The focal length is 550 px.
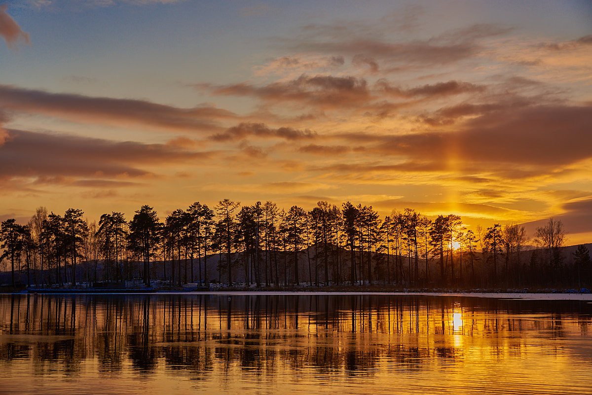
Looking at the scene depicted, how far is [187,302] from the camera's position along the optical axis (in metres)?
69.3

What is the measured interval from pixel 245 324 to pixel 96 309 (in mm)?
23392

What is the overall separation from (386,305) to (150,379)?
45.4 metres

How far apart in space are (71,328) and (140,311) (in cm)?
1564

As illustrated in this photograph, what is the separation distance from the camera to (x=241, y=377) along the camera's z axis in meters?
20.1

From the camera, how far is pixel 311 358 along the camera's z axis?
23719 mm

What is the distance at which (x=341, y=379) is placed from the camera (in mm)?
19375

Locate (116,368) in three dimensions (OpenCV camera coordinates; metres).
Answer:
(-7.09, 6.73, 21.77)

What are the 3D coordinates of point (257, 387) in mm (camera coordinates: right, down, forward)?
(-1285, 6318, 18312)

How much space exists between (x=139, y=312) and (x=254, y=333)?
21.6 metres

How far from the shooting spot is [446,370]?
68.5 ft

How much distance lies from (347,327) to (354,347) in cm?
947

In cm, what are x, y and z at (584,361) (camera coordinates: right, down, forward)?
(1182, 672, 2258)

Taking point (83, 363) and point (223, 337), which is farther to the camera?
point (223, 337)

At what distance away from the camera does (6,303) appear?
71.1 m

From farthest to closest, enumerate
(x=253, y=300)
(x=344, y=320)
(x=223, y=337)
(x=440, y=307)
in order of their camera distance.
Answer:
1. (x=253, y=300)
2. (x=440, y=307)
3. (x=344, y=320)
4. (x=223, y=337)

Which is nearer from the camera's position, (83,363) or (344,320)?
(83,363)

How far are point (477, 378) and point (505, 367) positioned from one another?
2.59 metres

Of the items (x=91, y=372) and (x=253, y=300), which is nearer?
(x=91, y=372)

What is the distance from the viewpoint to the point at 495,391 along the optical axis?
57.3 ft

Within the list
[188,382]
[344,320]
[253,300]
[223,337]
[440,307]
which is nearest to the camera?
[188,382]

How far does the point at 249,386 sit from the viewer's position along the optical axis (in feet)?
60.6

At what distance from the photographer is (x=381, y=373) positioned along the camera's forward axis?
20.4 meters
